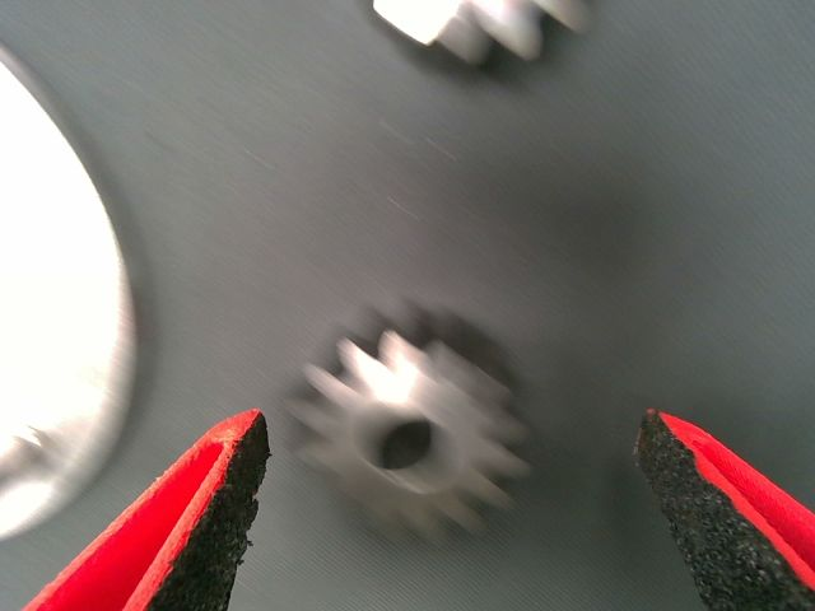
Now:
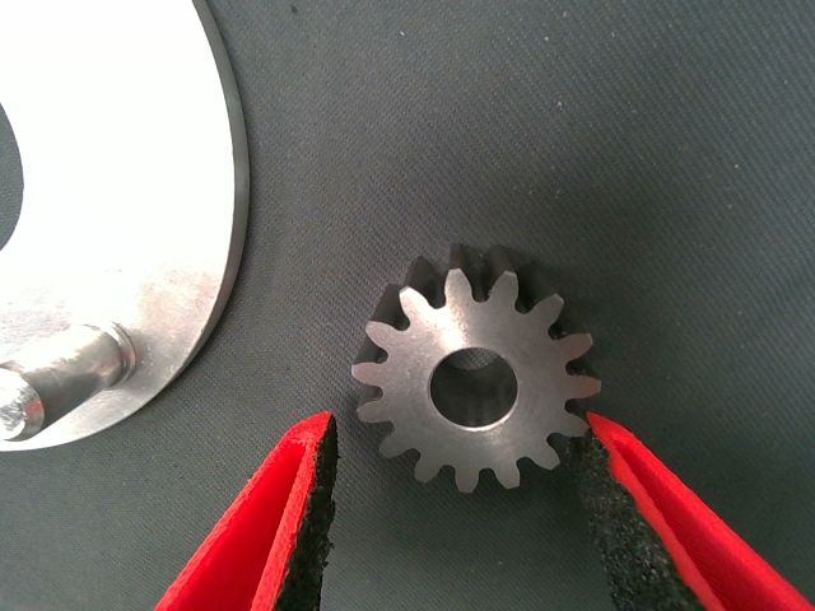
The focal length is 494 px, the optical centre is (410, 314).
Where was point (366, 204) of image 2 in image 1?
[258, 299]
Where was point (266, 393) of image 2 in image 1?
hidden
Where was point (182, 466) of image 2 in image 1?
hidden
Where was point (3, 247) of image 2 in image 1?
out of view
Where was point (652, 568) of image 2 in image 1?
on the gripper
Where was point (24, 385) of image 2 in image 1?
out of view
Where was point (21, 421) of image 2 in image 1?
out of view
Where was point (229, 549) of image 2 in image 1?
on the gripper
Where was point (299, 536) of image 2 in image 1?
on the gripper
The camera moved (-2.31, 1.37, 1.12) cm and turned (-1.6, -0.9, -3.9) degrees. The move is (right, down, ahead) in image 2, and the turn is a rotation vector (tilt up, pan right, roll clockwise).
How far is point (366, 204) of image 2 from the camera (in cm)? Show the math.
Same point in image 1: (258, 299)
Lens distortion: small
Without the rotation = (258, 299) rotated by (1.6, 0.9, 3.9) degrees = (268, 275)
Parallax in x = 268 - 366 = -98 px
Pixels from centre = 268 - 410 = -142 px
Depth = (focal length * move right - pixels from centre * move ahead) / parallax = (494 * (-2.31) - (-142) * 1.12) / (-98) = (-1141.14 - (-159.04)) / (-98) = -982.1 / (-98) = 10.0 cm
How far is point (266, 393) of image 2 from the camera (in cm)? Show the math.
Same point in image 1: hidden, so can't triangulate
Estimated depth: about 11.4 cm
